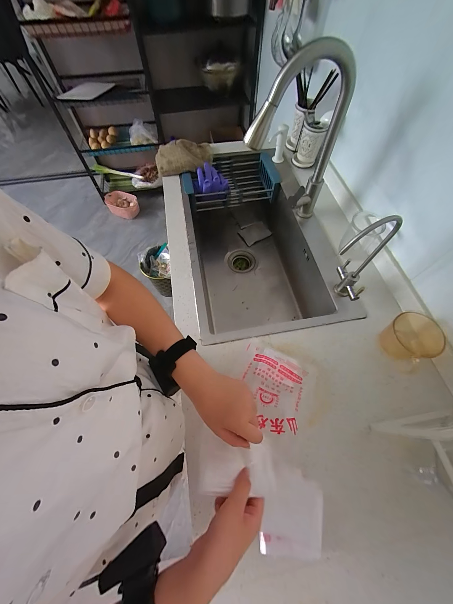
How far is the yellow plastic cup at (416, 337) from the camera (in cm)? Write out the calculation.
Edge pixels: (395, 317), (436, 357)
Real span ≈ 12.9 cm
Apparent span = √((436 - 395)² + (357 - 317)²) = 57 px
Focal length ≈ 230 px
Distance from the camera = focal length · real span / apparent span = 230 · 12.9 / 57 = 52.1 cm
